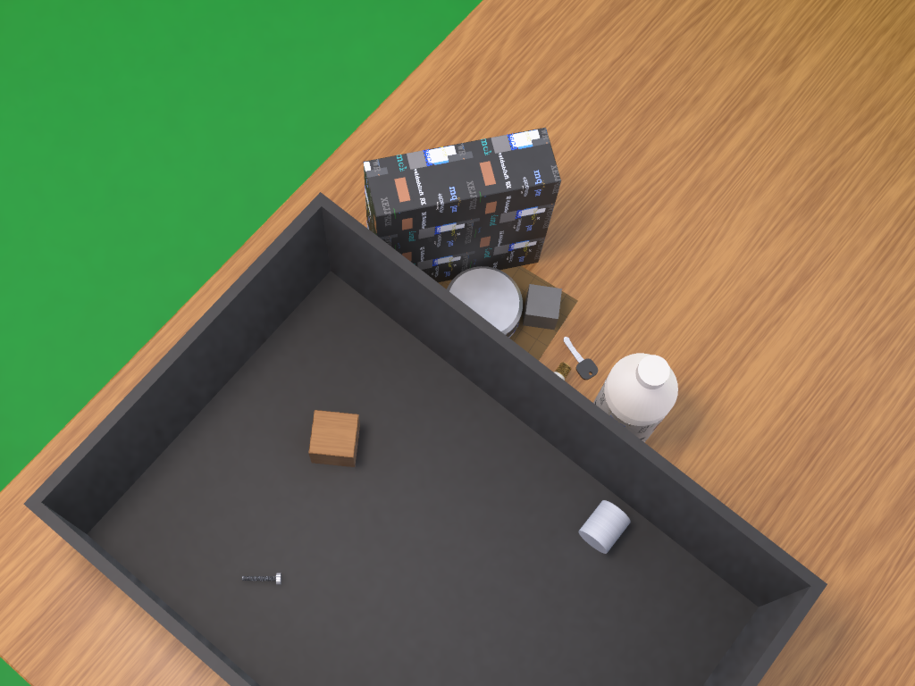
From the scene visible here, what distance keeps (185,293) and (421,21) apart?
2.319ft

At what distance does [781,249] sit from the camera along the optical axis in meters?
1.38

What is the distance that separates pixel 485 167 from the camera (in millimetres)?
1162

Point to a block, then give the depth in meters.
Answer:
(334,439), 1.233 meters

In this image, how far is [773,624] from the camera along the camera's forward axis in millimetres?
1114

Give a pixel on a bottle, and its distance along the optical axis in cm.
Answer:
(639, 393), 115.3 cm

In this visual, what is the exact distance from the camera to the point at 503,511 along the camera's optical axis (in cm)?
126.3

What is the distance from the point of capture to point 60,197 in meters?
2.20

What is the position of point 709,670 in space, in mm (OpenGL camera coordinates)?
(253, -330, -1221)

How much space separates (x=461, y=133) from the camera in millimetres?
1406

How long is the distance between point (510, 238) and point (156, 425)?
408mm

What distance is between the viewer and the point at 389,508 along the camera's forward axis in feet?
4.13

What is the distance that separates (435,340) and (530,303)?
0.366ft

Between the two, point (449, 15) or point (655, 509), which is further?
point (449, 15)

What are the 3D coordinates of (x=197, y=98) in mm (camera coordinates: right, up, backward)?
(-489, 460, -2282)

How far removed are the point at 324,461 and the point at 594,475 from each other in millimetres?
282

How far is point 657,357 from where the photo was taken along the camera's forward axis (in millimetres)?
1137

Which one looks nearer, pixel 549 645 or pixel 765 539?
pixel 765 539
